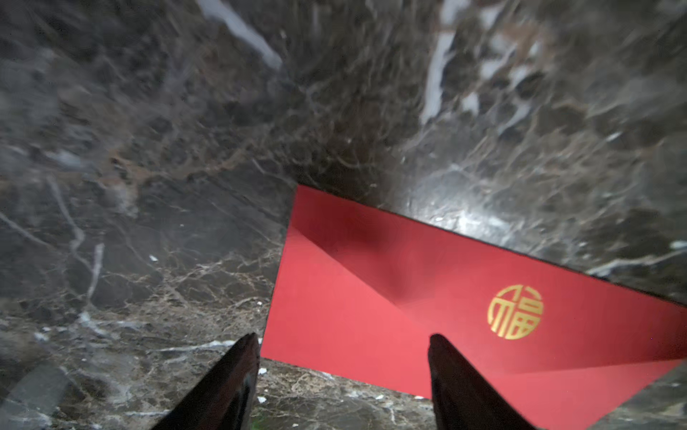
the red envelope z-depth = 4.7 inches
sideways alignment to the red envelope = 4.5 inches right
